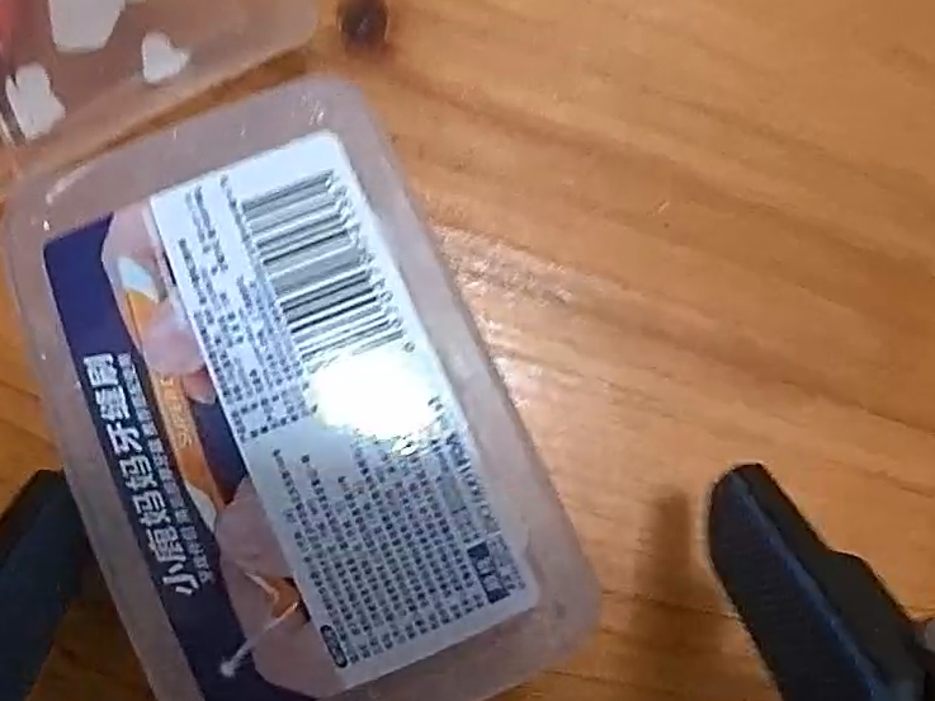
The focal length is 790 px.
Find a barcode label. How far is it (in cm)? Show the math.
Pixel: (401, 546)
Edges: (240, 450), (438, 358)
Size in the image = √((438 - 240)² + (450 - 358)²) = 218 px
Physical size ≈ 2.7 cm
Distance = focal length × physical size / size in the image = 790 × 2.7 / 218 = 9.8 cm
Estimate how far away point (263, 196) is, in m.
0.103
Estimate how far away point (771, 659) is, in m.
0.085
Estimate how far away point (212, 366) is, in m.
0.096
